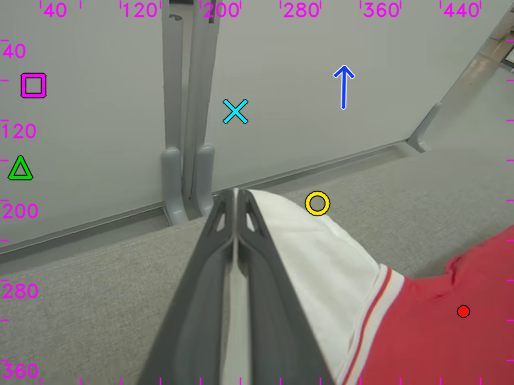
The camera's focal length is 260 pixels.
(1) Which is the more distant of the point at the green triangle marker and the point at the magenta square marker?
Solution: The point at the green triangle marker.
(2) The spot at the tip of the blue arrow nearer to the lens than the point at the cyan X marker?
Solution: No.
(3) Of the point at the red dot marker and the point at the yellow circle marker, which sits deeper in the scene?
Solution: The point at the yellow circle marker.
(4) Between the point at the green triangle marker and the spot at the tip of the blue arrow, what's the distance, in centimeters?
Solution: 65 cm.
